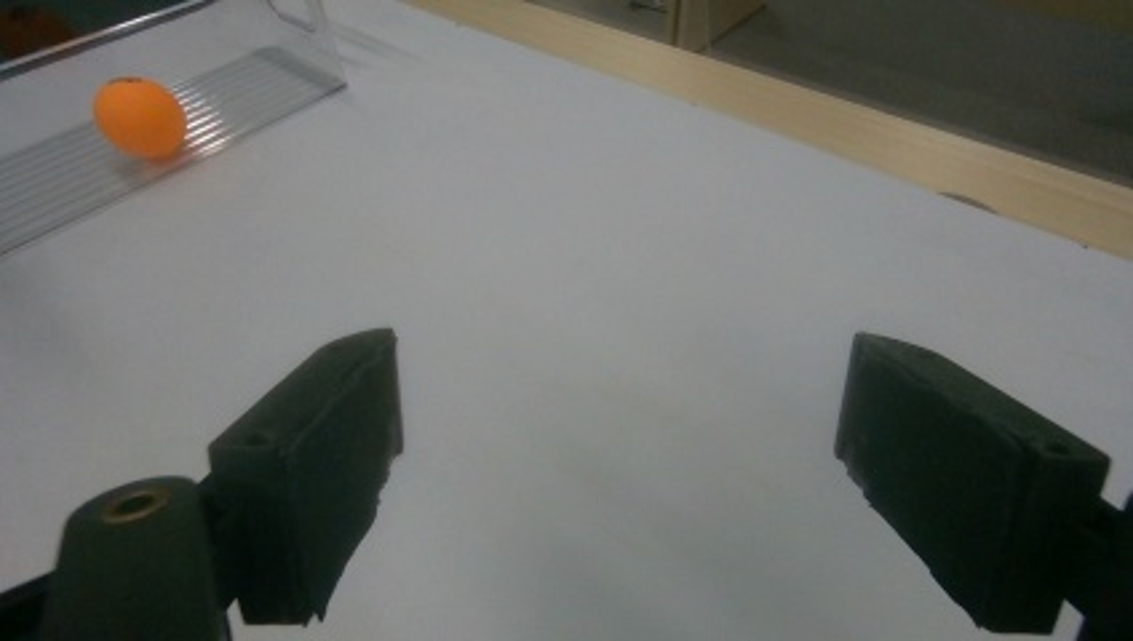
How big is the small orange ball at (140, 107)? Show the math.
Physical size ≈ 3.9 cm
Edges: (140, 78), (140, 156)
Size in the image = 156 - 78 = 78 px
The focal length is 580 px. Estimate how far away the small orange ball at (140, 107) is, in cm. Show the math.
Distance = focal length * physical size / size in the image = 580 * 3.9 / 78 = 29.0 cm
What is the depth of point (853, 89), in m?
1.596
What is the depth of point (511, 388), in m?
0.219
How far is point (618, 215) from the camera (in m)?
0.282
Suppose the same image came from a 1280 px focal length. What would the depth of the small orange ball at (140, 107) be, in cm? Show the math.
Distance = focal length * physical size / size in the image = 1280 * 3.9 / 78 = 64.0 cm
